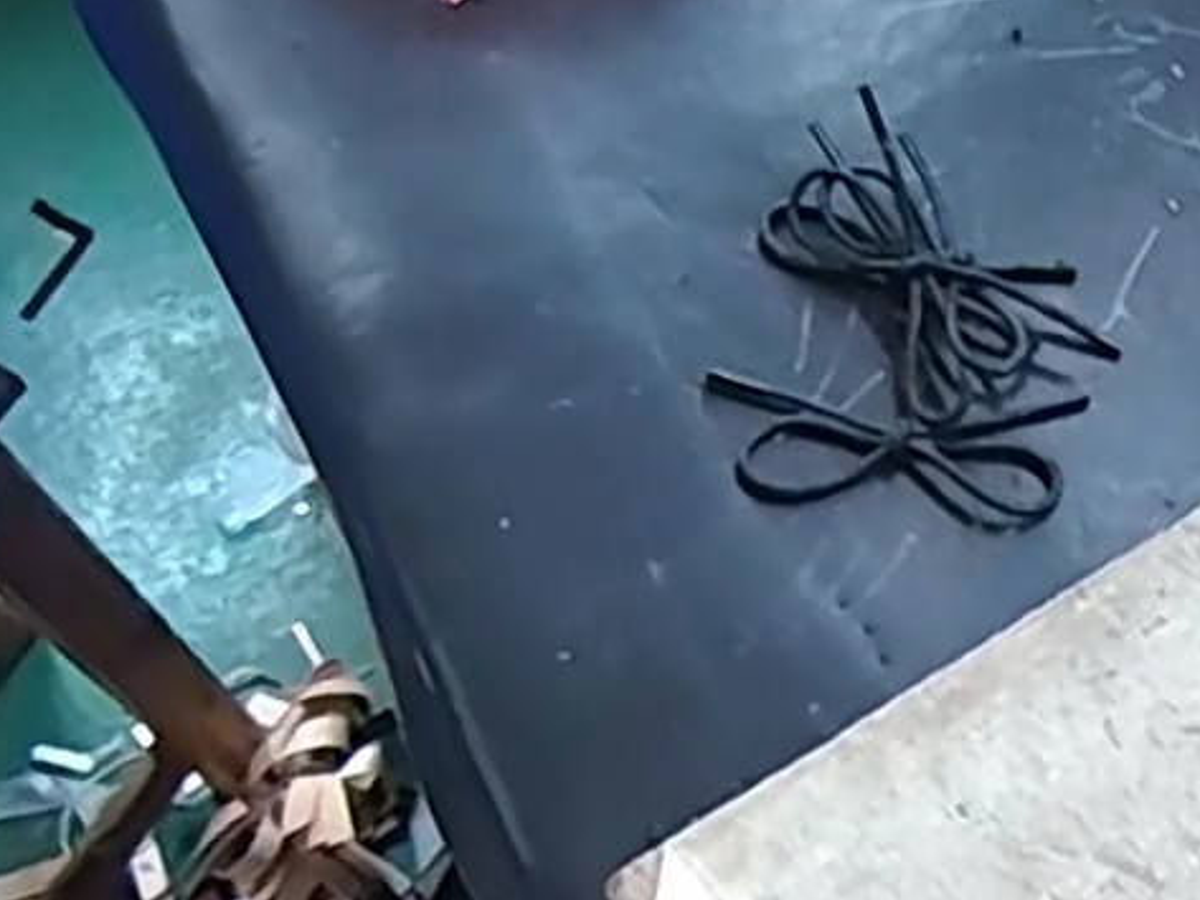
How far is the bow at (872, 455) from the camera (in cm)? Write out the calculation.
Edge pixels: (703, 381), (1085, 408)
Physical size ≈ 8.6 cm
Apparent size = √((1085 − 703)² + (408 − 381)²) = 383 px
Focal length ≈ 1570 px
Distance from the camera = focal length × physical size / apparent size = 1570 × 8.6 / 383 = 35.3 cm
